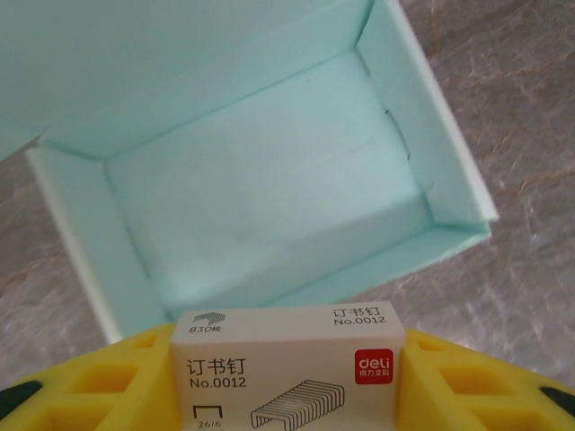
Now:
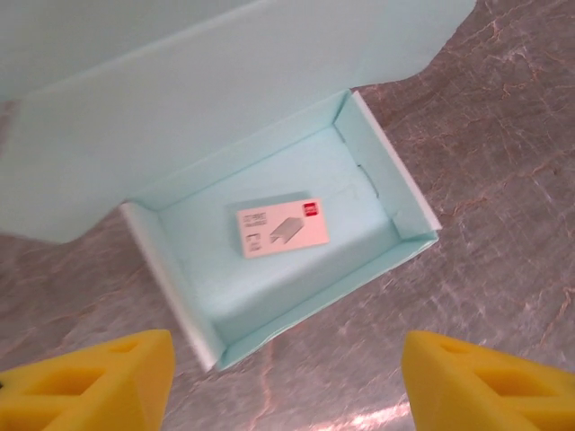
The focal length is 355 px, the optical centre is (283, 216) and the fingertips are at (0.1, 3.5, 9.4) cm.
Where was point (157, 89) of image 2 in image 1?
out of view
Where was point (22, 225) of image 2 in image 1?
out of view
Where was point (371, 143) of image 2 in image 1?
[406, 79]
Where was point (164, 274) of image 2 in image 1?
[82, 251]
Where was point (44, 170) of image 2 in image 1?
out of view
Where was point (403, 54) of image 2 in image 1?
out of view
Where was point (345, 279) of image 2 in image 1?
[346, 272]
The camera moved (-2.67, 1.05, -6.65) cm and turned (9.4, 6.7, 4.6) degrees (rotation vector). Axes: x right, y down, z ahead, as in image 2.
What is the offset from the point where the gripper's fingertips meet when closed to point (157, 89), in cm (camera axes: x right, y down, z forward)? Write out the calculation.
In image 1: out of view, so can't triangulate
Depth ~ 12.1 cm
Right of the camera = (x - centre x) * depth / focal length = (157 - 283) * 12.1 / 355 = -4.3 cm
Down from the camera = (y - centre y) * depth / focal length = (89 - 216) * 12.1 / 355 = -4.3 cm
From the fingertips = (right, down, depth) - fingertips = (-4.3, -4.3, 12.1) - (0.1, 3.5, 9.4) = (-4.4, -7.8, 2.7) cm
Between the fingers? no
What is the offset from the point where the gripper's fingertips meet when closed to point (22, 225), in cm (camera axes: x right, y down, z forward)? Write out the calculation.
In image 1: out of view, so can't triangulate
Depth ~ 13.5 cm
Right of the camera = (x - centre x) * depth / focal length = (22 - 283) * 13.5 / 355 = -9.9 cm
Down from the camera = (y - centre y) * depth / focal length = (225 - 216) * 13.5 / 355 = 0.3 cm
From the fingertips = (right, down, depth) - fingertips = (-9.9, 0.3, 13.5) - (0.1, 3.5, 9.4) = (-10.0, -3.2, 4.1) cm
Between the fingers? no
